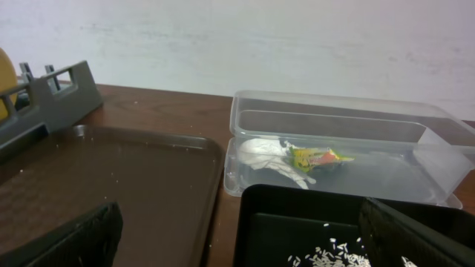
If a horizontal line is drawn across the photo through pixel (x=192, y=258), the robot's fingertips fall above it.
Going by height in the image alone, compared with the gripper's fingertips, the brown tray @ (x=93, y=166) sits higher.
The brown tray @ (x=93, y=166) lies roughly 34 centimeters from the fingertips.
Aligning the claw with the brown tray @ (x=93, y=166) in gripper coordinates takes 21 centimeters left and 12 centimeters down.
